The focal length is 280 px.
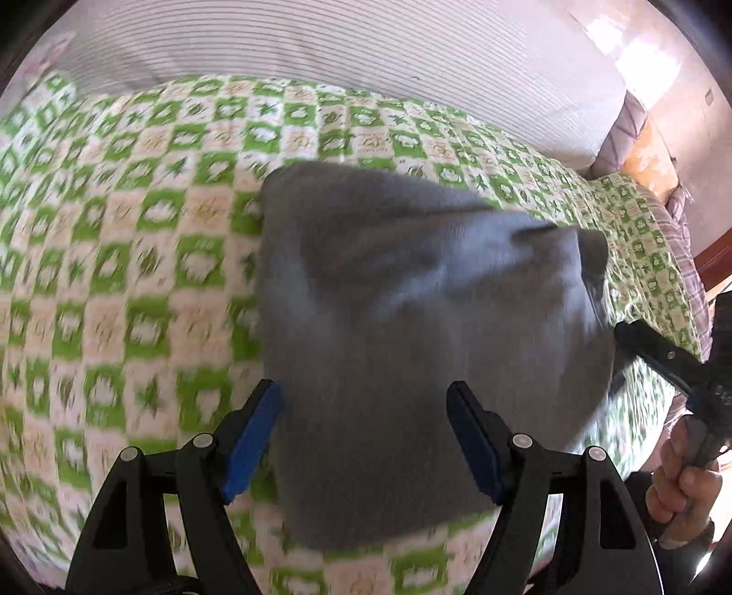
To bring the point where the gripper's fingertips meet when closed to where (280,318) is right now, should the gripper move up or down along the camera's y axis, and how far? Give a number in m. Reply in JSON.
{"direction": "up", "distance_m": 0.030}

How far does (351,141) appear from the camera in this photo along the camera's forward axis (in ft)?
0.809

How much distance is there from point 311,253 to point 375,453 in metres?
0.108

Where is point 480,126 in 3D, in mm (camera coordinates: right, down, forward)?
(176, -274, 335)

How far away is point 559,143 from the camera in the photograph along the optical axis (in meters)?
0.427

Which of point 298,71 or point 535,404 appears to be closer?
point 535,404

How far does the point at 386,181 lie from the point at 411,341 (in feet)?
0.313

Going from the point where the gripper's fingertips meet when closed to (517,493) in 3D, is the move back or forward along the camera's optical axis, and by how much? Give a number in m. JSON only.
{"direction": "back", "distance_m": 0.081}

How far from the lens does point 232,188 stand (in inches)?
7.46

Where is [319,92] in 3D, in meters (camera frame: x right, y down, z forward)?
(-0.054, -0.259, 0.262)

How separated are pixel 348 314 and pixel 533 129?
564 millimetres

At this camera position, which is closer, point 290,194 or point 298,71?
point 290,194

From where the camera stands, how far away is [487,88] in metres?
0.333

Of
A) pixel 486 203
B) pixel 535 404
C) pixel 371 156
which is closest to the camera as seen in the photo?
pixel 535 404

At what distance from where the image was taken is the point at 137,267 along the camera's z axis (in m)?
0.143

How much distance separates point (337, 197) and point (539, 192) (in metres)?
0.311

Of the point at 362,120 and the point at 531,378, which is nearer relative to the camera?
the point at 531,378

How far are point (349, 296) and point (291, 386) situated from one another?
2.12 inches

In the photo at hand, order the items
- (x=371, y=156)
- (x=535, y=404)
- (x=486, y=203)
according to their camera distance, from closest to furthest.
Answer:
(x=535, y=404) < (x=486, y=203) < (x=371, y=156)

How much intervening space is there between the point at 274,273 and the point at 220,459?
0.334 feet

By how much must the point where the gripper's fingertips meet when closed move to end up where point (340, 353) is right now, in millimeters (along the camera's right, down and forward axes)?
(-11, -13, 4)

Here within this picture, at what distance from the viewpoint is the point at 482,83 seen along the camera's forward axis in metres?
0.325

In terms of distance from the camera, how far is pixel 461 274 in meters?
0.157

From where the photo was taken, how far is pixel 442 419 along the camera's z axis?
12.4cm

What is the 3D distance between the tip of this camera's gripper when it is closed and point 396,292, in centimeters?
4.9

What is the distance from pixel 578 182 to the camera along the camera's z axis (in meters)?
0.403

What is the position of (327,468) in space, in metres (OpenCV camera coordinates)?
(-0.016, 0.072, 0.112)
